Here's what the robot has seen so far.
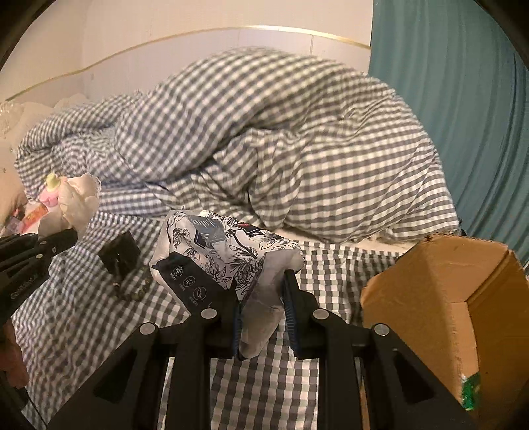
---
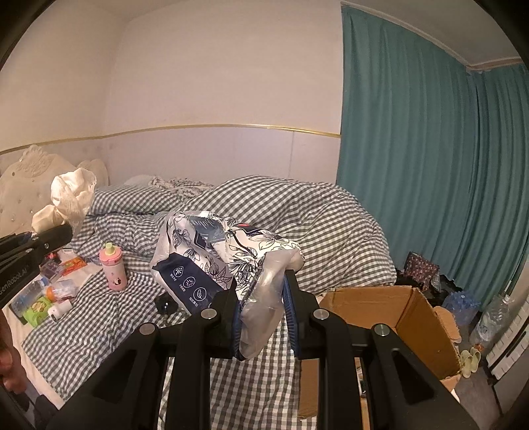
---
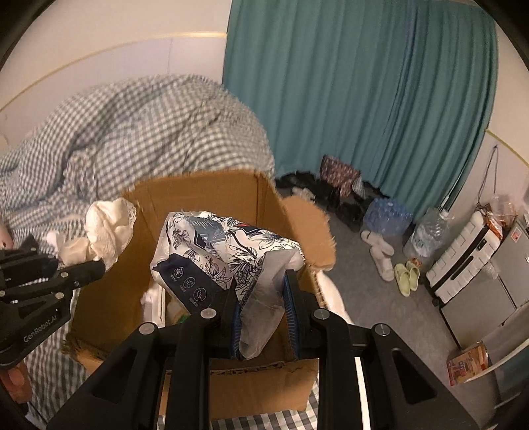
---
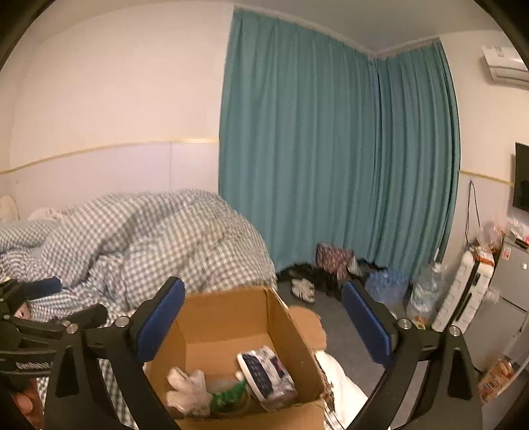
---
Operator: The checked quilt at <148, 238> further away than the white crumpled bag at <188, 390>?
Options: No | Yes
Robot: Yes
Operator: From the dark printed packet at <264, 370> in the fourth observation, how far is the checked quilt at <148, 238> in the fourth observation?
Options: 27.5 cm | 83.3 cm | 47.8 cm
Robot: 47.8 cm
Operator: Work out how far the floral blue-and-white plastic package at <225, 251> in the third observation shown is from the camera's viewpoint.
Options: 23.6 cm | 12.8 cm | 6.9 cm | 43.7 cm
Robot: 12.8 cm
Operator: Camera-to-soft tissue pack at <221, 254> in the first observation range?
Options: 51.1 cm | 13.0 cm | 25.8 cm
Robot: 13.0 cm
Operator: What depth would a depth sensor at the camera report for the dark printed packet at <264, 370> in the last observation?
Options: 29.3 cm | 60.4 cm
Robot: 29.3 cm
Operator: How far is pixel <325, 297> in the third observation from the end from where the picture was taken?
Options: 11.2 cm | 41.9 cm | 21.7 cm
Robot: 41.9 cm
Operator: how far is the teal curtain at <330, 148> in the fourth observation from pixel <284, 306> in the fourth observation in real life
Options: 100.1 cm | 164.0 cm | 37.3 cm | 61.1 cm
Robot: 164.0 cm
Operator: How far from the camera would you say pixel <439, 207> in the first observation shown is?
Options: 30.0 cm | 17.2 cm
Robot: 30.0 cm
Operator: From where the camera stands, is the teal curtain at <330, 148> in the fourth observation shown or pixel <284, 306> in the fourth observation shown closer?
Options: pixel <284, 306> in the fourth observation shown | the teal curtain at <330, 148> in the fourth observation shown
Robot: pixel <284, 306> in the fourth observation shown
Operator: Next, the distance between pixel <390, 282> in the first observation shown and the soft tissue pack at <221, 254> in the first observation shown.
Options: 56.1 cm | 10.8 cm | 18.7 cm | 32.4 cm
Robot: 18.7 cm
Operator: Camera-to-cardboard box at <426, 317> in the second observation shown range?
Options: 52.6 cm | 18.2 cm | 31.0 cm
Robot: 31.0 cm
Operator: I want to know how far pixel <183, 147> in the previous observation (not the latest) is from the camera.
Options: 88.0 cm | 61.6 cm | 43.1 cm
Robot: 43.1 cm
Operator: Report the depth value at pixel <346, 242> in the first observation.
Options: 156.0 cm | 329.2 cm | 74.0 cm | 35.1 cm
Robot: 35.1 cm
